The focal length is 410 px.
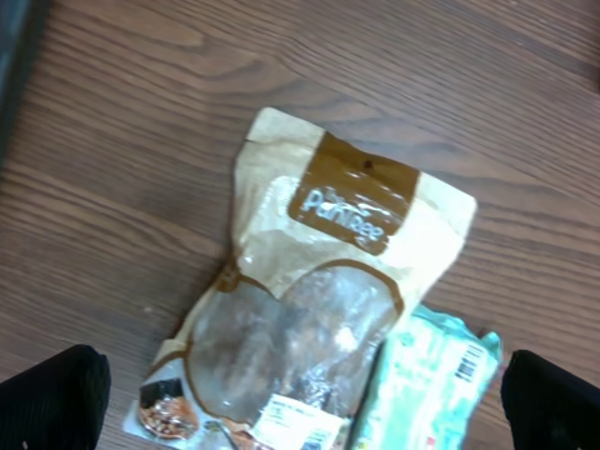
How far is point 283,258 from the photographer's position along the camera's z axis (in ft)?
0.795

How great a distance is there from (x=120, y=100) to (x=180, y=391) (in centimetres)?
18.9

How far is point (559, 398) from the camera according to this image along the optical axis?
75 millimetres

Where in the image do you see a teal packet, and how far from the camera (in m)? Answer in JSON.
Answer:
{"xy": [424, 388], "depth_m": 0.270}

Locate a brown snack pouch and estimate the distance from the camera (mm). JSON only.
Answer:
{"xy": [318, 281], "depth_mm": 246}

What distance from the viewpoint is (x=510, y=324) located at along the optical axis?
29.7 cm

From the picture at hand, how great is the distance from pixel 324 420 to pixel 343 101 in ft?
0.676

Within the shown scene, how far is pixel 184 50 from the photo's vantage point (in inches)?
10.37

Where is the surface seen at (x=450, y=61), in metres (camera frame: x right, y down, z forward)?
(0.104, -0.113, 0.280)

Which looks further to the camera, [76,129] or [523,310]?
[523,310]

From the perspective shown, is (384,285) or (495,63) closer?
(384,285)

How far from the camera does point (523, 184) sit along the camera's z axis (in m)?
0.291

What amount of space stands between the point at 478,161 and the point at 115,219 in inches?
9.90

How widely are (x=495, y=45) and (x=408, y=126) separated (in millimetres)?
85

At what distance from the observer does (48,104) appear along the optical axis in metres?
0.258

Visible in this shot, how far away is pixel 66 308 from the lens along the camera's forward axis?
267 millimetres

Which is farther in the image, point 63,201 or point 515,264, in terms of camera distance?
point 515,264

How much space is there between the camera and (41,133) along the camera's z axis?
259 mm

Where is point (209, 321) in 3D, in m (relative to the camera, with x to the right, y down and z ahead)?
(-0.056, 0.059, 0.249)
